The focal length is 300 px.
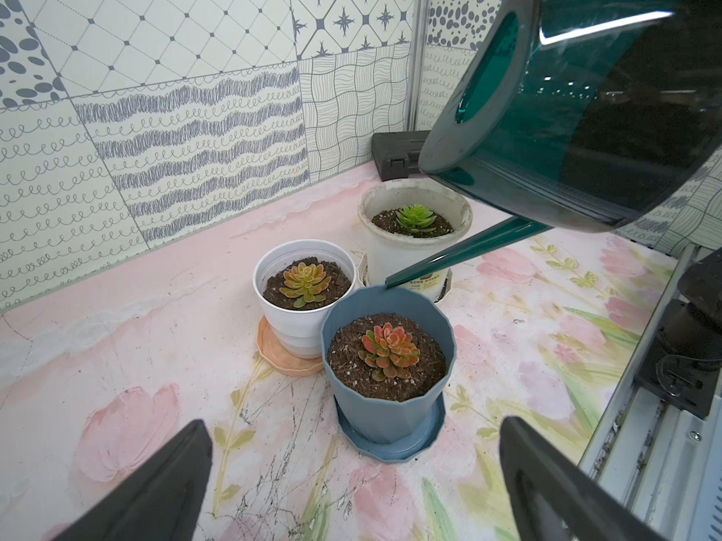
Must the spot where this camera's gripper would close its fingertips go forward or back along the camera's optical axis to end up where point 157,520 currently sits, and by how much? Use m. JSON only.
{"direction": "back", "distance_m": 0.023}

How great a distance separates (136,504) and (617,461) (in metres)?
0.463

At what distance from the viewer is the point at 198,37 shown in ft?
1.710

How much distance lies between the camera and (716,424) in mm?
372

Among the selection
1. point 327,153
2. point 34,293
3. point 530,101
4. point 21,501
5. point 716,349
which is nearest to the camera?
point 530,101

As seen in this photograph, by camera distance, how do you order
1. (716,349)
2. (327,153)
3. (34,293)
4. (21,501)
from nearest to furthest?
(21,501)
(716,349)
(34,293)
(327,153)

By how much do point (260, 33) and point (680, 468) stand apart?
873 millimetres

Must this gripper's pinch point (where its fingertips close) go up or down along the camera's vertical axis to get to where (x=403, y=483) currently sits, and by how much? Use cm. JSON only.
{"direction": "down", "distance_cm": 16.6}

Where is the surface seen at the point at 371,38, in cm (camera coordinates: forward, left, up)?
(75.6, -2.6, 54.9)

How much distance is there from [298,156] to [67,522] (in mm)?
708

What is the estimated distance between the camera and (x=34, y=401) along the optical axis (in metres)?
0.390

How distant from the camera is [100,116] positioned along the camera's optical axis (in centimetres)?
48.4

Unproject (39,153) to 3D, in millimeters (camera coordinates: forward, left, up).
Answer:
(458, 501, 171)

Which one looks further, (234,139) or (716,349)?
(234,139)

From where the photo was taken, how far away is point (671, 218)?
2.066ft

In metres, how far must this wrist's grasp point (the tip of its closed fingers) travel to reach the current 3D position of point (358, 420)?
0.229

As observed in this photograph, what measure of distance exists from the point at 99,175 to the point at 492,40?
633 millimetres

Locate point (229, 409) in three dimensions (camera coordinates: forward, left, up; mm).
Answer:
(386, 168, -165)

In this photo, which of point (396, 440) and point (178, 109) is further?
point (178, 109)

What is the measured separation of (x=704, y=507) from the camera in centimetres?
31.6

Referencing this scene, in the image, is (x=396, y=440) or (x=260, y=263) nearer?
(x=396, y=440)

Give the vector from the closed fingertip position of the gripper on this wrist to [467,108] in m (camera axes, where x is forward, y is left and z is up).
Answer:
(0.128, -0.080, 0.161)

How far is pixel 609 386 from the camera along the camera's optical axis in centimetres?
40.9

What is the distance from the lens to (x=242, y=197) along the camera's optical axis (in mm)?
720

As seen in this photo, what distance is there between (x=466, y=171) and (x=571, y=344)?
1.245 ft

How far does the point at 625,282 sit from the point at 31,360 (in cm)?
95.4

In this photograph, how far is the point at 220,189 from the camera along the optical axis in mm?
675
